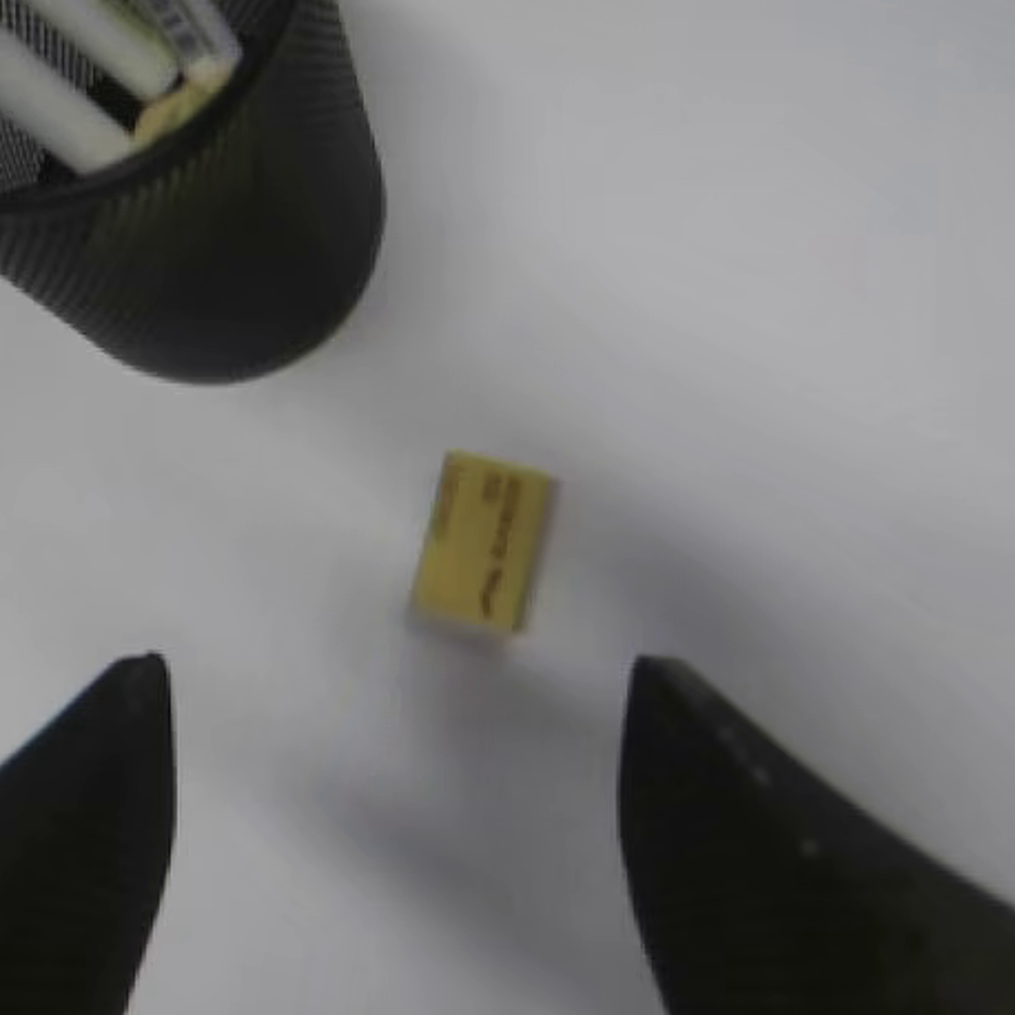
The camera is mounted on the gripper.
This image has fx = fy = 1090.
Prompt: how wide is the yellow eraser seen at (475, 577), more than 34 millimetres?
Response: No.

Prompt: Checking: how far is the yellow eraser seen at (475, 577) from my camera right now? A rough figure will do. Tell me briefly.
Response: Along the camera's viewing axis, the yellow eraser seen at (475, 577) is 211 millimetres out.

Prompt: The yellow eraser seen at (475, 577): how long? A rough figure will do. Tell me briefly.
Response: Measured along its longest side, the yellow eraser seen at (475, 577) is about 32 millimetres.

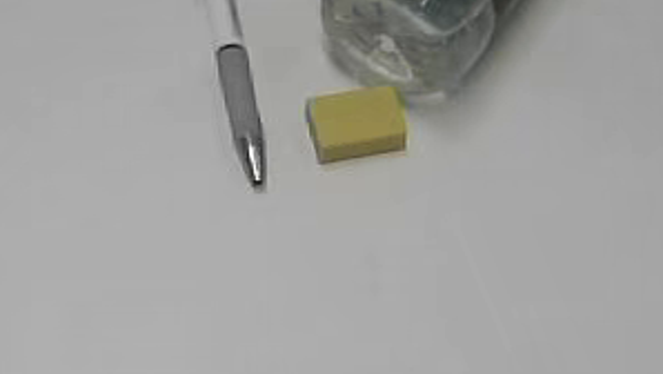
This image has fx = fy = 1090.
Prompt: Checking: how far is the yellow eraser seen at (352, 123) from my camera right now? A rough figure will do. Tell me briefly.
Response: Along the camera's viewing axis, the yellow eraser seen at (352, 123) is 377 millimetres out.

